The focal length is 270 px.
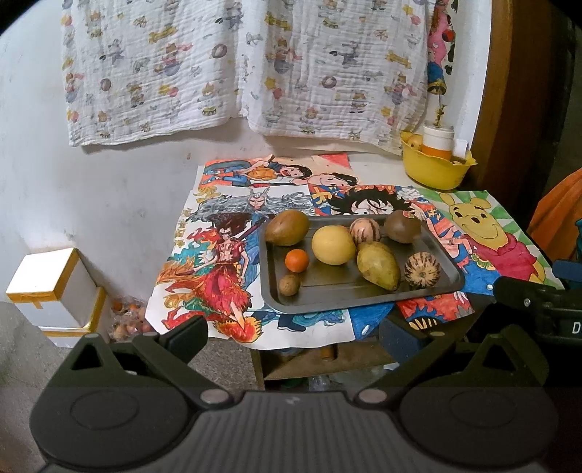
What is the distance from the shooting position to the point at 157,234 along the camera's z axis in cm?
79.6

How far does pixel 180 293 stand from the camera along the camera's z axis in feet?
1.071

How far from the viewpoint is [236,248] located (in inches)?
16.68

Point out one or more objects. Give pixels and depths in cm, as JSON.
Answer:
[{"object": "little brown nut-like fruit", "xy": [289, 285], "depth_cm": 33.6}, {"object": "yellow-green mango", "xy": [378, 266], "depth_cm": 33.9}, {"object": "grey metal tray", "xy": [364, 297], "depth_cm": 34.7}, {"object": "yellow bowl", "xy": [437, 169], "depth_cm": 54.9}, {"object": "printed cloth", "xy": [236, 73], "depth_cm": 51.3}]

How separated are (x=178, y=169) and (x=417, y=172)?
0.629 meters

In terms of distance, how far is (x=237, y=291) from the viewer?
0.356 m

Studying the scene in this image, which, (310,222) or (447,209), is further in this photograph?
(447,209)

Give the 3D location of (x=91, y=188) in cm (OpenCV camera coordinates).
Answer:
(-62.7, -19.9, 64.7)

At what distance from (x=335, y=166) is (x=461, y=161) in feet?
1.138

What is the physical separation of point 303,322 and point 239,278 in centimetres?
11.5

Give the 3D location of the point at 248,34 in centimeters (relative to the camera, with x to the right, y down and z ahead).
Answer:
(-9.6, -46.0, 42.6)

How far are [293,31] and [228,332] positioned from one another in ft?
1.999

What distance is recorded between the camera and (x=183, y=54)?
46.0 cm

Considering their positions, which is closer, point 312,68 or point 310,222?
point 310,222

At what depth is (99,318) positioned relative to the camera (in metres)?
0.843

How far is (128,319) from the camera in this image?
0.905 m

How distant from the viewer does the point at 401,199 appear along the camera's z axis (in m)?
0.559

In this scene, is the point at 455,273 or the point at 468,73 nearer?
the point at 455,273
